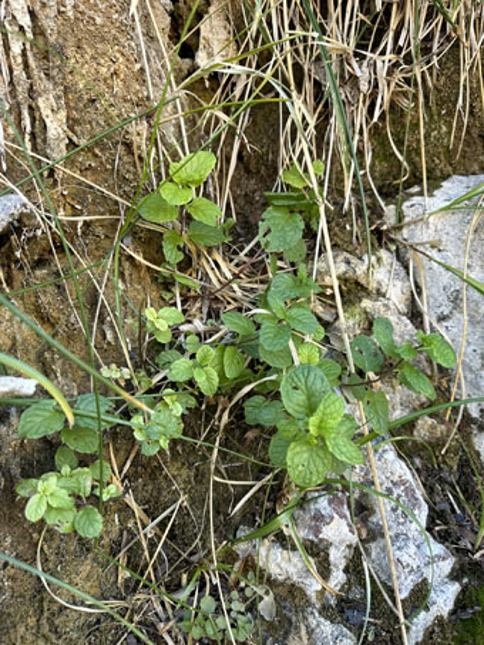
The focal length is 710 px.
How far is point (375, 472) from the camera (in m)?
0.489
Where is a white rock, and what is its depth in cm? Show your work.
Location: (406, 538)
Endpoints: (376, 450), (434, 618)
Size in the image = sqrt((434 - 376)**2 + (618 - 450)**2) = 178 px
Actual size ~ 12.1 cm
Depth = focal length * actual size / size in the image = 710 * 12.1 / 178 = 48.3 cm
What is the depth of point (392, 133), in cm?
58.1
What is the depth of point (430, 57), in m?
0.567
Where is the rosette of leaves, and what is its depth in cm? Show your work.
Location: (308, 423)
Endpoints: (295, 366), (321, 481)
Size in the image = sqrt((321 - 295)**2 + (481 - 366)**2) = 118 px
Actual size ~ 7.3 cm
Depth = focal length * actual size / size in the image = 710 * 7.3 / 118 = 43.9 cm
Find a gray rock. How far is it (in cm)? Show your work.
Location: (329, 531)
Endpoints: (316, 494), (345, 581)
Size in the image = sqrt((345 - 316)**2 + (581 - 494)**2) = 92 px
Actual size ~ 6.2 cm
Depth = focal length * actual size / size in the image = 710 * 6.2 / 92 = 47.8 cm
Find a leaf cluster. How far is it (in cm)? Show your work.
Location: (188, 204)
Endpoints: (175, 265), (190, 154)
Size in the image = sqrt((190 - 175)**2 + (265 - 154)**2) = 112 px
Actual size ~ 7.7 cm
Depth = focal length * actual size / size in the image = 710 * 7.7 / 112 = 48.8 cm
